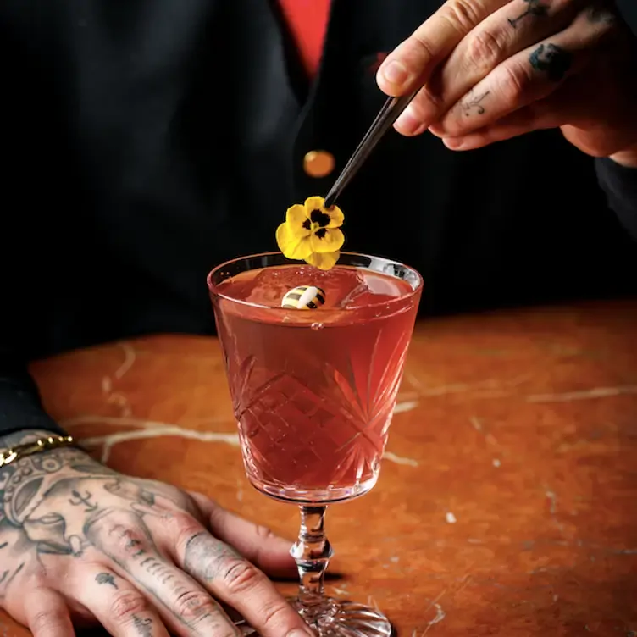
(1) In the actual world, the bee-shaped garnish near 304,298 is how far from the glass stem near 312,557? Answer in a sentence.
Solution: It comes to 0.107 meters.
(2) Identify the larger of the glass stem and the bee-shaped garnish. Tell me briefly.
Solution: Looks like the glass stem.
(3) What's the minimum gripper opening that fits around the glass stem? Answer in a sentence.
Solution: I'd say 0.015 meters.
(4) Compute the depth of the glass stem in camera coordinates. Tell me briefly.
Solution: Maybe 0.565 meters.
